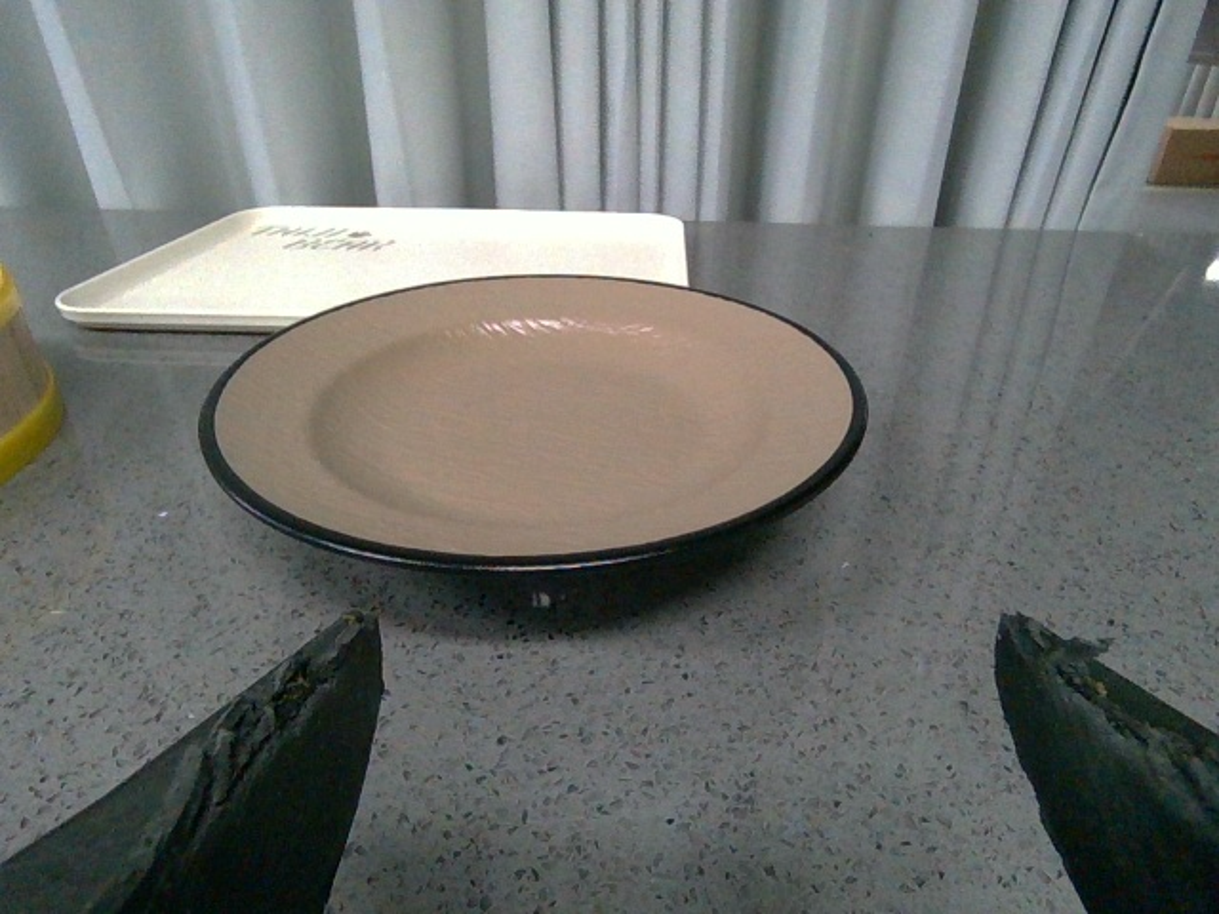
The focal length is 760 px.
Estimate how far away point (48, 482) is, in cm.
29.9
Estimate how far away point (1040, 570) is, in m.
0.26
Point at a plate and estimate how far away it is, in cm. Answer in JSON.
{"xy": [509, 423], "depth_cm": 30.7}
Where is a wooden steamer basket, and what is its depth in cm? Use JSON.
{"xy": [31, 408], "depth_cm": 31.6}
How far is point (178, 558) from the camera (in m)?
0.26
